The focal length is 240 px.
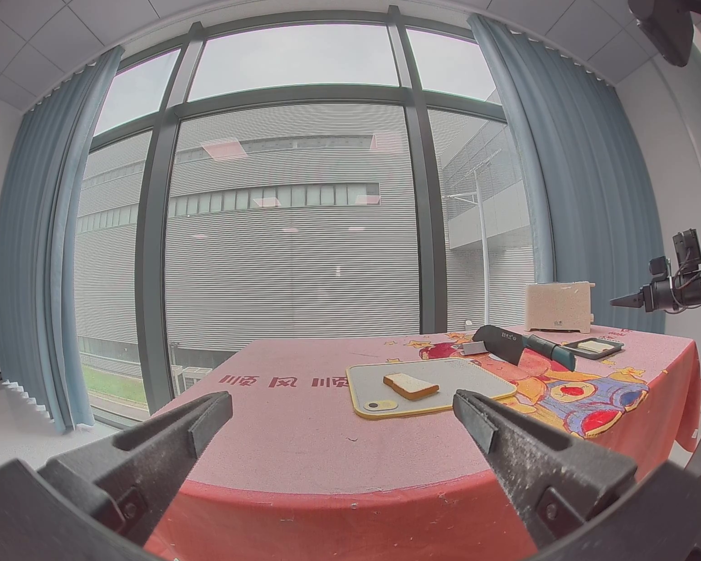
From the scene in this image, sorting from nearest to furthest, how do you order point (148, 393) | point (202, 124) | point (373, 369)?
point (373, 369) < point (148, 393) < point (202, 124)

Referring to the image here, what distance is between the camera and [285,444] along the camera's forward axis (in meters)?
0.22

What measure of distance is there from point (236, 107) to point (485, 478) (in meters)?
1.67

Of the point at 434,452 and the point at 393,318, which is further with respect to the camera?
the point at 393,318

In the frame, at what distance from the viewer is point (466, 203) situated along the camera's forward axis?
1.16 meters

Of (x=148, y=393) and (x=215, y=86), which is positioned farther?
(x=215, y=86)

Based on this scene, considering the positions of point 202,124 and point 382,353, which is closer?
point 382,353

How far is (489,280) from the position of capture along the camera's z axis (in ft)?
3.82

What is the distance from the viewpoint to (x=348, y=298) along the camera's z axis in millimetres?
1138

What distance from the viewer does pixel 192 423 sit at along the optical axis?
0.07 metres

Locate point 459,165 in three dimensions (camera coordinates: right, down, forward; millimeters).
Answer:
(589, -615, 1160)

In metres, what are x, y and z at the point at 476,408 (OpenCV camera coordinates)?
(0.052, 0.052, 0.084)

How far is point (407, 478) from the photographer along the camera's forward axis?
171mm

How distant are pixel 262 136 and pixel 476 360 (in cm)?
135.7

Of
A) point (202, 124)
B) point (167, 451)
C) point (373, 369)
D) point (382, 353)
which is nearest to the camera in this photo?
point (167, 451)

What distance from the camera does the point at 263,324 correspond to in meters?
1.11

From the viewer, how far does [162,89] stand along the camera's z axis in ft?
3.32

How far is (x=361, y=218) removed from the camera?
114.6 centimetres

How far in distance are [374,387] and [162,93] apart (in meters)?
1.96

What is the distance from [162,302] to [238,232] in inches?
22.88

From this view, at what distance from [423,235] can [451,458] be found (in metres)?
1.06

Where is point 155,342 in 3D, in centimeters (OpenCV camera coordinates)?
(-100.0, 32.3, 99.1)

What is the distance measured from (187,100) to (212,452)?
183.2 cm
